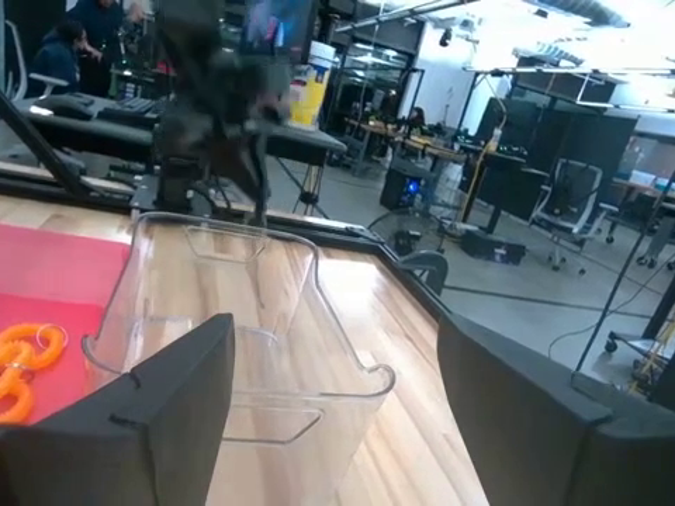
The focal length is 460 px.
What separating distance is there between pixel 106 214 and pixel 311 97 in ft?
2.116

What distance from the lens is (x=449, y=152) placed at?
14.964 feet

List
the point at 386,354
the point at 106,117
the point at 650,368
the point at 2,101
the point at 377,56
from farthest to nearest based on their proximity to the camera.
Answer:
1. the point at 377,56
2. the point at 650,368
3. the point at 106,117
4. the point at 2,101
5. the point at 386,354

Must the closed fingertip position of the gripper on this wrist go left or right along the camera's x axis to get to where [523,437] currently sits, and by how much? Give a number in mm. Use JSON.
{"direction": "right", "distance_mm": 30}

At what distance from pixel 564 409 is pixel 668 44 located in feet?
19.704

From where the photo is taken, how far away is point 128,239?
60.0 cm

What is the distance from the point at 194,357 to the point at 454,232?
4428 millimetres

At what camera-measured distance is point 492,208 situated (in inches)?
177.96

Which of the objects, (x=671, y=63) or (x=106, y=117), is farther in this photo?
(x=671, y=63)

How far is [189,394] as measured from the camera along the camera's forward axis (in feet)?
0.230

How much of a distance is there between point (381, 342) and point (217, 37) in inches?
14.38

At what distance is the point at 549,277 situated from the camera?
4.316 metres

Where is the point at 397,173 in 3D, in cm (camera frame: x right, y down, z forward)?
(58.8, -80.1, 467.8)

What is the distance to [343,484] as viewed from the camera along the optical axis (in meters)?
0.312

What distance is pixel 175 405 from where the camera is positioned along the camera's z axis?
6.5 cm

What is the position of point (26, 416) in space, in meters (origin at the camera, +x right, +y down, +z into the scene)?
(-0.205, 0.108, 0.279)

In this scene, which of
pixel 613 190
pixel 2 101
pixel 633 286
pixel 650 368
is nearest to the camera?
pixel 2 101

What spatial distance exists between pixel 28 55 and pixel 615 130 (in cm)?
488.4

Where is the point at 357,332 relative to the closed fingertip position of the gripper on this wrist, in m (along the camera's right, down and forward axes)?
(0.022, 0.073, 0.424)

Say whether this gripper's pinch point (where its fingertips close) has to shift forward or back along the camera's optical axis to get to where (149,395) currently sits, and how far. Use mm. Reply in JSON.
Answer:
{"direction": "back", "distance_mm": 46}

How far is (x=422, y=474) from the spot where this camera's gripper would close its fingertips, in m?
0.283

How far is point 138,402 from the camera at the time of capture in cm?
6.1

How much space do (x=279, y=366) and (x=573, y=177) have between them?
450.6 centimetres

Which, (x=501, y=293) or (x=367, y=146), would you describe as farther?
(x=367, y=146)

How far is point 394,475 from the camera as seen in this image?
0.335 meters

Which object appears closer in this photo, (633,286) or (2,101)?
(2,101)

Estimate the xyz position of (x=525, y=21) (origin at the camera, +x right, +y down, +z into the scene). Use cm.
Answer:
(196.7, -244.4, 498.2)
